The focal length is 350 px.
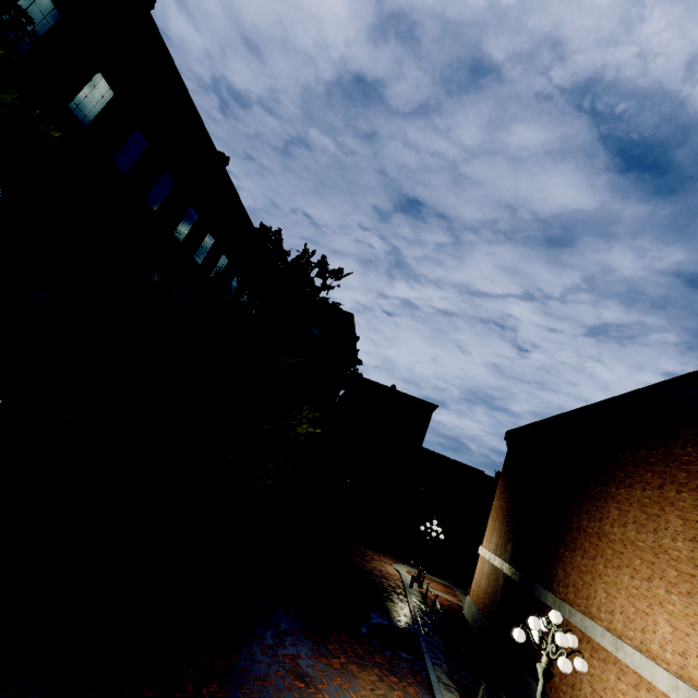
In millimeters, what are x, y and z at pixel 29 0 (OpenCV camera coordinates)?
(-6952, -7594, 7605)

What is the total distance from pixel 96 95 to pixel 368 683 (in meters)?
17.4

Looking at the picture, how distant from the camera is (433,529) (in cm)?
2202

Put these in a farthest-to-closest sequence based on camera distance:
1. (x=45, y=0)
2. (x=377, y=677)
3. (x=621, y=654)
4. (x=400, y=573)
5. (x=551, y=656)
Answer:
1. (x=400, y=573)
2. (x=377, y=677)
3. (x=621, y=654)
4. (x=45, y=0)
5. (x=551, y=656)

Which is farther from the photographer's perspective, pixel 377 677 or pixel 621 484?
pixel 621 484

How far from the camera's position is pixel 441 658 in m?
12.3

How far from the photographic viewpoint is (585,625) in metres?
10.1

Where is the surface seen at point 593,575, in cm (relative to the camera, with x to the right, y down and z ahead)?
(743, 686, 1059)

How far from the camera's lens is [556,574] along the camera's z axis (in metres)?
12.4

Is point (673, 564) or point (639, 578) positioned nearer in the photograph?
point (673, 564)

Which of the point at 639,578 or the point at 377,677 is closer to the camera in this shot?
the point at 639,578

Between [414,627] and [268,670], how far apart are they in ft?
28.0

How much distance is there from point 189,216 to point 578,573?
62.2 ft

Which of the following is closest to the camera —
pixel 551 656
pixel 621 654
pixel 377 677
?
pixel 551 656

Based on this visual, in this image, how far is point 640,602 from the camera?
867cm

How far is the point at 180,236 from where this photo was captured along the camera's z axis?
14.0 meters

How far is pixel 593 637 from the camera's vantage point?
959 cm

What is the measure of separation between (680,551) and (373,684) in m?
8.35

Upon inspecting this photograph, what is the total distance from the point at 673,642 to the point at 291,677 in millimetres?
8513

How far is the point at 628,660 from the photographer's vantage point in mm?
8312

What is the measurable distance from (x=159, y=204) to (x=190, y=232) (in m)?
1.91

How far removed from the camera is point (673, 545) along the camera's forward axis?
835 cm

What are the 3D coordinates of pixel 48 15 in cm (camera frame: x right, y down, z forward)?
(-687, -762, 798)
